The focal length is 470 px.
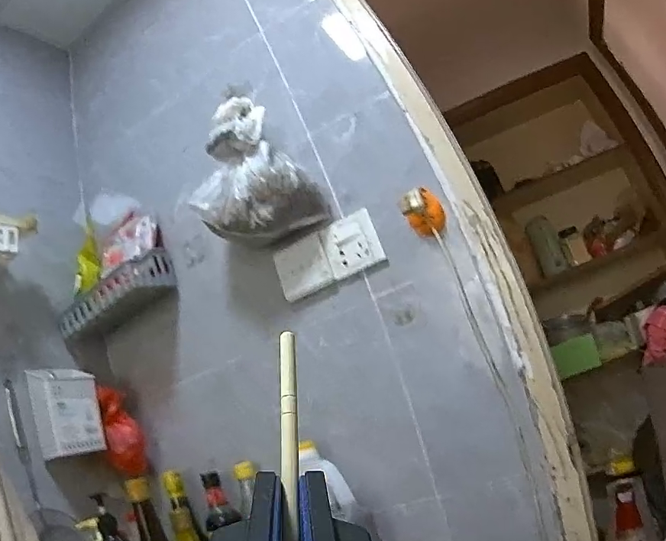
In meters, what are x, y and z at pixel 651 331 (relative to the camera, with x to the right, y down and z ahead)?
(1.140, 0.150, 1.390)

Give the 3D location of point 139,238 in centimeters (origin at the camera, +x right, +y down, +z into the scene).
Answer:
(-36.1, -7.0, 83.7)

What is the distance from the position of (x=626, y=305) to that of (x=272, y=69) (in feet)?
5.041

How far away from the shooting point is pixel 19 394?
0.685m

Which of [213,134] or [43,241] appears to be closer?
[213,134]

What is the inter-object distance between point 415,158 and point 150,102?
65.4cm

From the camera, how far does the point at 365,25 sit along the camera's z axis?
0.785m

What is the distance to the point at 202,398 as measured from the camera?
792 mm

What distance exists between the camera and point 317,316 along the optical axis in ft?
2.362

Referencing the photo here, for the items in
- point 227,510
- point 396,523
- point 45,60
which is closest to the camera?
point 396,523

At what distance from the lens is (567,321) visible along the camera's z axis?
1.658 metres

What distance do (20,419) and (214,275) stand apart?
0.442 meters

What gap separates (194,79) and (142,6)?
0.450m

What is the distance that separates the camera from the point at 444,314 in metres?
0.643

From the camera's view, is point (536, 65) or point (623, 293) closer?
point (623, 293)

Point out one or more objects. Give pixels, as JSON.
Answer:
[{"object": "wooden chopstick", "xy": [288, 434]}]

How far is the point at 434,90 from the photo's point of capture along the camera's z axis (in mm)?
2025

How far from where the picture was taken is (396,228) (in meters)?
0.692
